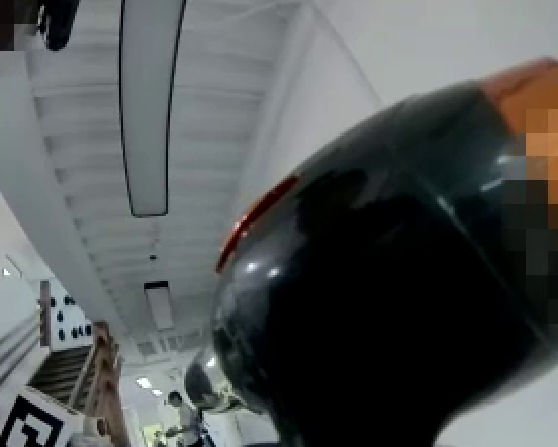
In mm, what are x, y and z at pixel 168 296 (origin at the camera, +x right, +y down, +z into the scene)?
(-979, 602, 2644)

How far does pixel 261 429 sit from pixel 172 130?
235.9 cm

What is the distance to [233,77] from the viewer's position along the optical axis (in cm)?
156.0

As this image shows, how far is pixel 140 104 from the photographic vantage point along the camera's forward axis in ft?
3.804

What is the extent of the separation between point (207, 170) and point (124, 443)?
2.539 meters

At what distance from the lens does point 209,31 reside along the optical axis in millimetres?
1337

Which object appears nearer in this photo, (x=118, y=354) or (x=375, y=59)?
(x=375, y=59)

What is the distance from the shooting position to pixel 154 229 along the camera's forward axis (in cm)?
238.8

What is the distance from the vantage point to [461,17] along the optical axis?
528mm

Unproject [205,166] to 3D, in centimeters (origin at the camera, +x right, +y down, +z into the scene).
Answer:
(-47.0, -36.2, 201.6)

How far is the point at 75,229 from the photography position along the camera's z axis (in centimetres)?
210.8

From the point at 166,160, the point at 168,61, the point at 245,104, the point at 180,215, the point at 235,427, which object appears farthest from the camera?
the point at 235,427

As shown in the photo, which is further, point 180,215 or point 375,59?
point 180,215

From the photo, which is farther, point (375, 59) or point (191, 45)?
point (191, 45)

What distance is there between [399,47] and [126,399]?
7.865 meters

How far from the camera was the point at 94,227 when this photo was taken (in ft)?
7.135

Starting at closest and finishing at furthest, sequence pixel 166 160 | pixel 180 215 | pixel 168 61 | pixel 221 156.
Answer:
pixel 168 61, pixel 166 160, pixel 221 156, pixel 180 215

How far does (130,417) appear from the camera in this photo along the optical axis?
19.520 ft

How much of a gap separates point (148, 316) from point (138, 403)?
14.293ft

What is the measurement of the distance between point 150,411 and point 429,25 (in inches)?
323.39

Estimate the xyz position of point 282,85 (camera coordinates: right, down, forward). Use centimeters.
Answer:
(-0.3, -63.8, 142.6)

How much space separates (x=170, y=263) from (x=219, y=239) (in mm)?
538

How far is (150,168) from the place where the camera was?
1441 millimetres
